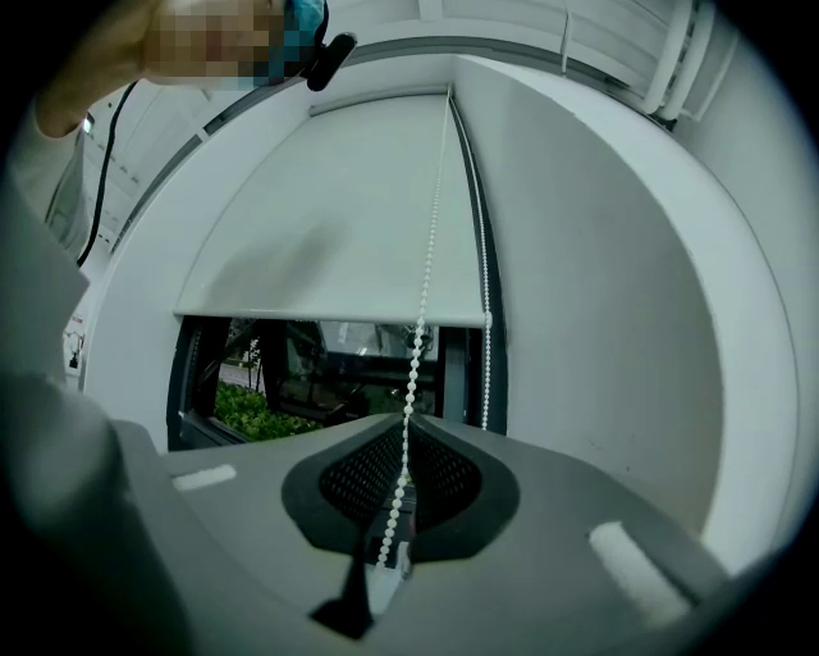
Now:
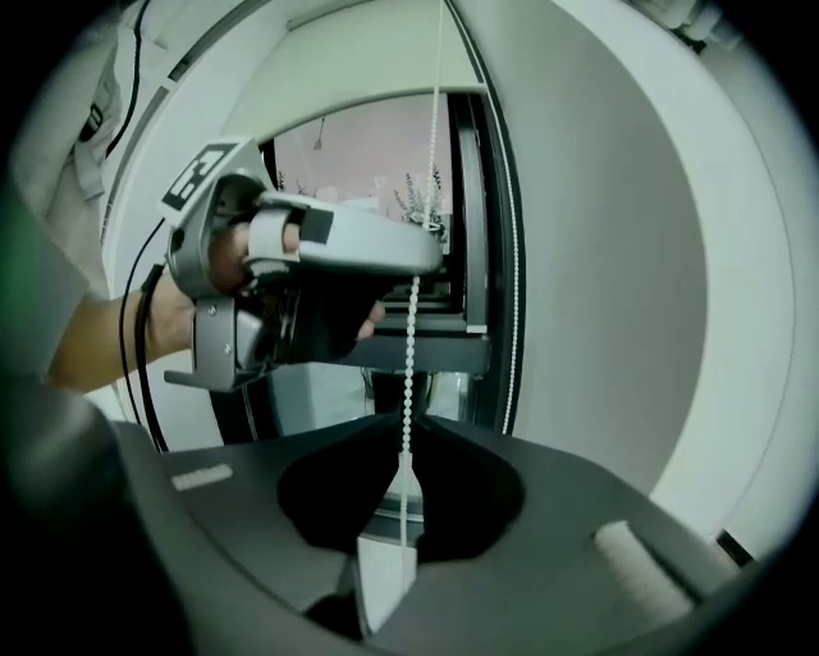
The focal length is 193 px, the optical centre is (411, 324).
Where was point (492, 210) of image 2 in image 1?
[474, 379]
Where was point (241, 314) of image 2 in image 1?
moved
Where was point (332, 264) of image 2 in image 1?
moved
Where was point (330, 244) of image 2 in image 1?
moved
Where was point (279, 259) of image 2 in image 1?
moved
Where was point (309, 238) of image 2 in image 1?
moved
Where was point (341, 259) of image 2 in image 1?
moved
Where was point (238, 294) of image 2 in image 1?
moved
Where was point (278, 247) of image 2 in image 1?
moved
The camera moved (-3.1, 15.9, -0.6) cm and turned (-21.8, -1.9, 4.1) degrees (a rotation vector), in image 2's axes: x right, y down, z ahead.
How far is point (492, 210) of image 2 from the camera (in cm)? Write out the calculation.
Same point in image 1: (474, 379)
Lens distortion: too large to triangulate
Depth by eye ≈ 28.6 cm
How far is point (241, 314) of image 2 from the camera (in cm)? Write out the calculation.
Same point in image 1: it moved, so can't triangulate
Depth by eye ≈ 7.9 cm
